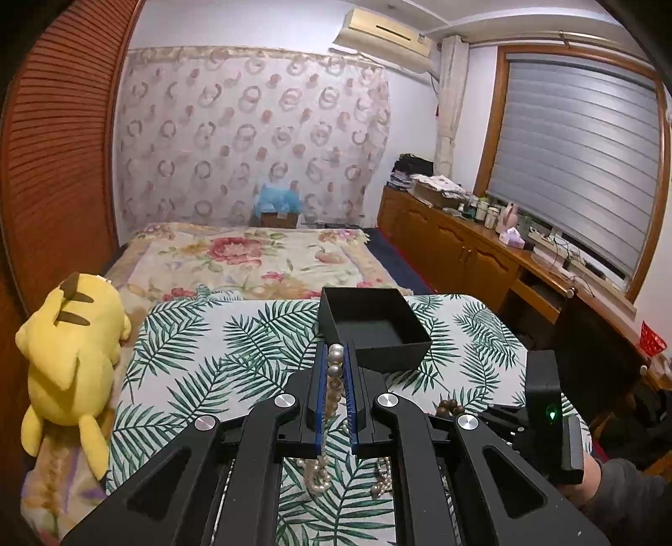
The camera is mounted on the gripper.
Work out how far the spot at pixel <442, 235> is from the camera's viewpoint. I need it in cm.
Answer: About 170.0 cm from the camera.
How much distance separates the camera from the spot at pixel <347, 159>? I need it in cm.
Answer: It's roughly 205.4 cm from the lens.
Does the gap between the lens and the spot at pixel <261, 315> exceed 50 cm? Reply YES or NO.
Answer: NO.
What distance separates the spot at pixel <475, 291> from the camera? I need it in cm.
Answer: 145.3 cm, roughly.
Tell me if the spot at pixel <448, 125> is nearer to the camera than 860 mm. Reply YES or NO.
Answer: NO.
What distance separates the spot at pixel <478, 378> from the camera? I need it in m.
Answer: Estimated at 0.346 m.
